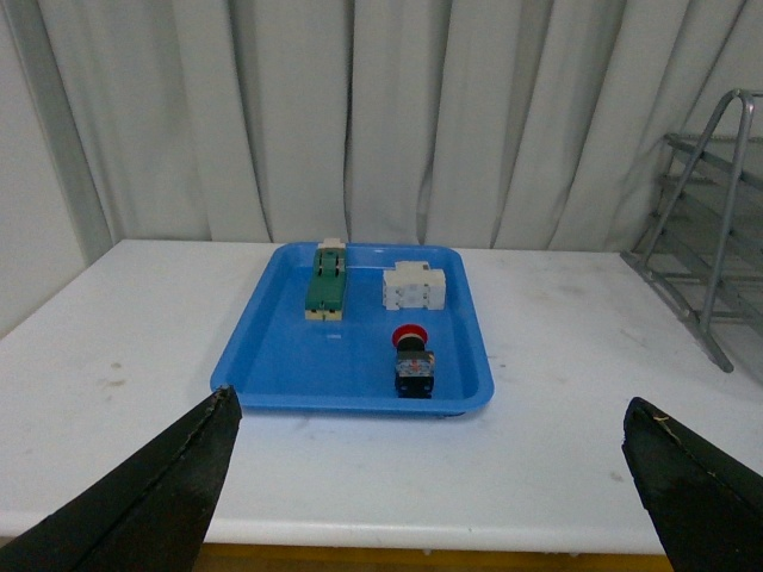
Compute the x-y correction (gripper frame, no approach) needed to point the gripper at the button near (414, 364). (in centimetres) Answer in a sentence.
Move the gripper 2.3 centimeters to the right and 21.8 centimeters down.
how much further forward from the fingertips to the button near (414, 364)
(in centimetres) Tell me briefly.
28.4 centimeters in the pointing direction.
